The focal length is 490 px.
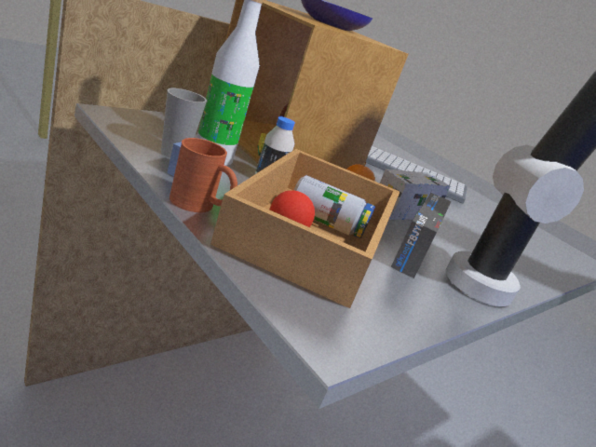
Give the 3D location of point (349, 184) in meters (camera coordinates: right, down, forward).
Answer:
(0.091, -0.068, 0.867)

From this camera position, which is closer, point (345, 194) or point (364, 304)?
point (364, 304)

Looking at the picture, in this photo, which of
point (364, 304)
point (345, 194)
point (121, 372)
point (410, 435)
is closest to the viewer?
point (364, 304)

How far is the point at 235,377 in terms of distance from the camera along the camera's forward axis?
1631 mm

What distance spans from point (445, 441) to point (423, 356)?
1.275 m

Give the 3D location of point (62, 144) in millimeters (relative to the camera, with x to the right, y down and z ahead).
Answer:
(-513, -172, 1072)

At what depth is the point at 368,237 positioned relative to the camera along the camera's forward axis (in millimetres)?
823

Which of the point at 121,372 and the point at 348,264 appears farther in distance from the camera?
the point at 121,372

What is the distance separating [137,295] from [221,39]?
0.755 meters

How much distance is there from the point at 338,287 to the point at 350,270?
29 mm

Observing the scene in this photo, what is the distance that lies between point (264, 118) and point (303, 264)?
0.699 meters

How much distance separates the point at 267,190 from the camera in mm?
772

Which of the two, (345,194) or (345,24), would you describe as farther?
(345,24)

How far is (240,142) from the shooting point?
1042 millimetres

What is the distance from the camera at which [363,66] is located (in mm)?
930

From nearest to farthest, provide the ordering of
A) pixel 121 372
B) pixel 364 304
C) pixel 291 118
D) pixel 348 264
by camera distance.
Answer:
1. pixel 348 264
2. pixel 364 304
3. pixel 291 118
4. pixel 121 372

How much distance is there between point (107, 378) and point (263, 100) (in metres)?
0.942

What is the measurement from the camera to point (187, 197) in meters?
0.701

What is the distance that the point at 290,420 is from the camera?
1544 millimetres

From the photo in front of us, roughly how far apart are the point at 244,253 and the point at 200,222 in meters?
0.097

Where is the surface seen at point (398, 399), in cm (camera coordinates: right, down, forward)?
(36.4, 64.1, 178.5)

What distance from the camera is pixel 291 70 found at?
3.941 feet

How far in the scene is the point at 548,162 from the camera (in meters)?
0.676
